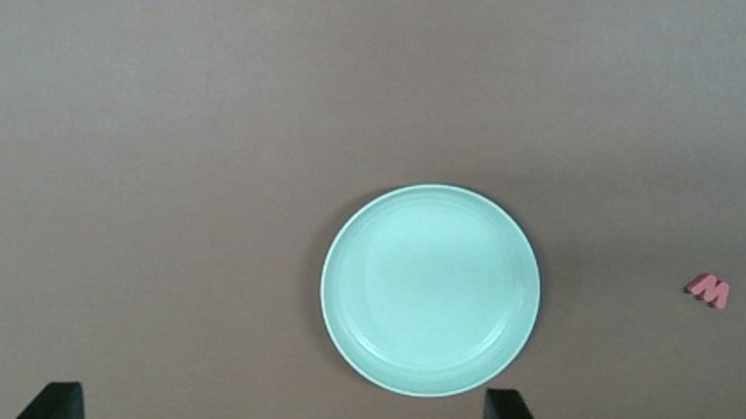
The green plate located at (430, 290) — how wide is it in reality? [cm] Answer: 19.7
